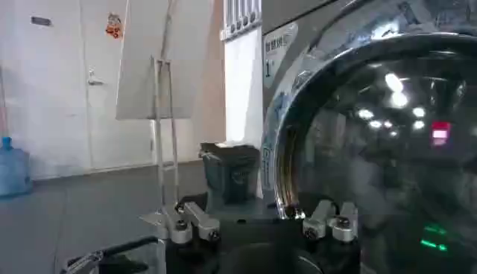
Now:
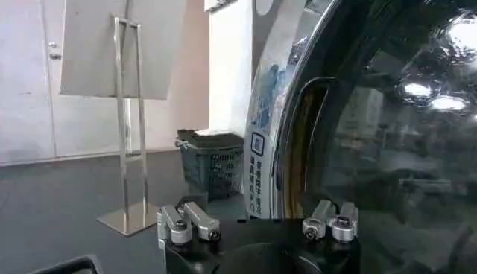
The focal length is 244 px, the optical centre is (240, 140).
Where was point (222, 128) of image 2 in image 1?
[237, 140]
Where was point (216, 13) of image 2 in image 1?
[230, 43]
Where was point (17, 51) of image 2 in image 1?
[64, 80]
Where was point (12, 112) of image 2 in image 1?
[59, 132]
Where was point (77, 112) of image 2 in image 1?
[110, 129]
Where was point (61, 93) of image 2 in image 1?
[115, 118]
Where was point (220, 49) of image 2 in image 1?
[235, 73]
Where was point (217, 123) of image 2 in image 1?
[232, 136]
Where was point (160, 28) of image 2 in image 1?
[187, 62]
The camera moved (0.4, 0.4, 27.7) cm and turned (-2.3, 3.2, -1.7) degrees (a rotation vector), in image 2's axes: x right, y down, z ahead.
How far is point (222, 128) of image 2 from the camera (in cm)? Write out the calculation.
Same point in image 1: (237, 140)
Lens distortion: small
With the camera's turn undone = (237, 140) rotated by (2.3, -3.2, 1.7) degrees = (223, 130)
Parallax in y = 130 - 128 = 2 px, too small to triangulate
Depth by eye: about 181.0 cm
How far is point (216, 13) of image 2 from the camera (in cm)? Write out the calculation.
Same point in image 1: (230, 43)
Lens distortion: small
With the camera's turn undone = (230, 43) rotated by (2.3, -3.2, 1.7) degrees = (219, 31)
Parallax in y = 31 - 13 = 18 px
Pixels from centre = 31 - 140 = -109 px
Depth = (focal length * move down - pixels from centre * move ahead) / parallax = (244 * 0.4 - (-109) * 27.7) / 18 = (97.6 - (-3019.3)) / 18 = 3116.9 / 18 = 173.2 cm
